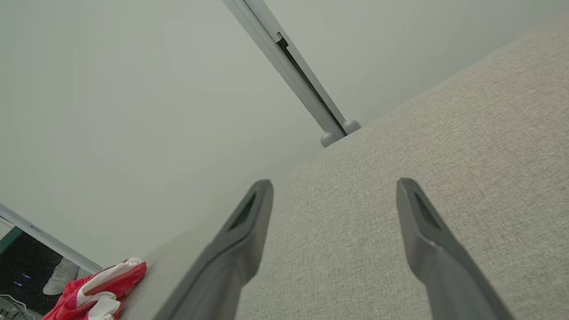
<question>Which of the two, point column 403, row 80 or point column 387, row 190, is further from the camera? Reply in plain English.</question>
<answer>Probably point column 403, row 80.</answer>
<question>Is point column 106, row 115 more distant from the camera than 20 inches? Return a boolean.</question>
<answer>True</answer>
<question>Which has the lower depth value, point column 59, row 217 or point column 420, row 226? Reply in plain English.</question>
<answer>Closer: point column 420, row 226</answer>
